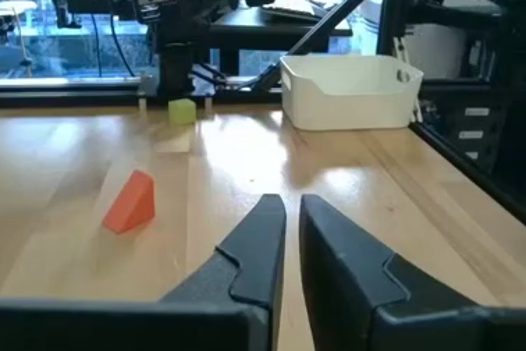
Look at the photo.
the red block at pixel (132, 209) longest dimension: 5.9 centimeters.
